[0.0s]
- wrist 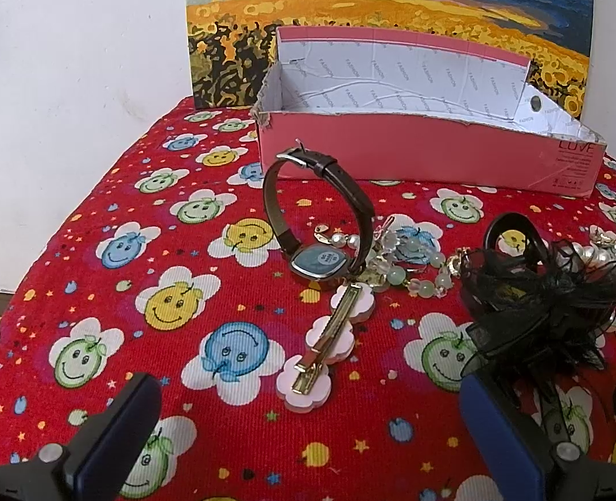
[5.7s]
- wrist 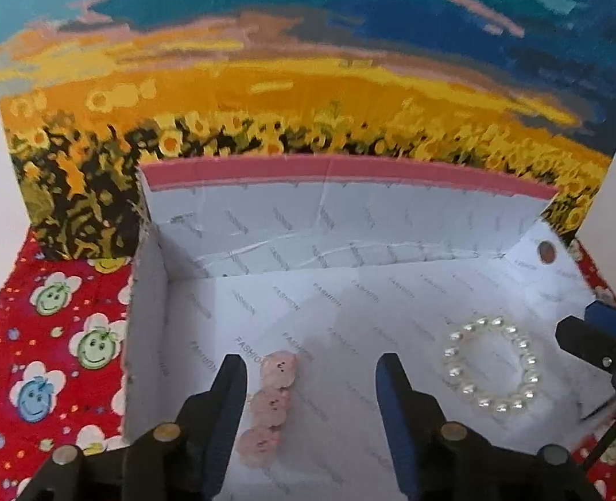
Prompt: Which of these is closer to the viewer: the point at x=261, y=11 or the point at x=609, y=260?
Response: The closer one is the point at x=261, y=11.

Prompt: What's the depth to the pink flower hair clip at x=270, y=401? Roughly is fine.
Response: Its depth is about 7 in.

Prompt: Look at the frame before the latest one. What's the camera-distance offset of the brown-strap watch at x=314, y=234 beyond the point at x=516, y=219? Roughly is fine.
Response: It's 2 in farther away.

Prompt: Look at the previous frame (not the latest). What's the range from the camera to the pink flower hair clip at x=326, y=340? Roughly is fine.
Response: The camera is 5 in from the pink flower hair clip at x=326, y=340.

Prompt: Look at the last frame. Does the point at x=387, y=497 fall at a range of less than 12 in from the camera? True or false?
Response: true

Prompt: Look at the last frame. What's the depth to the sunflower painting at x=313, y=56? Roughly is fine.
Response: Somewhere near 7 in.

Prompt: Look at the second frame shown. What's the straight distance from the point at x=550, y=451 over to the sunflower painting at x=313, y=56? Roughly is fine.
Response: ~8 in

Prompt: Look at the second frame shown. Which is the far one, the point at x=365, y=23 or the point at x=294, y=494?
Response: I think the point at x=365, y=23.

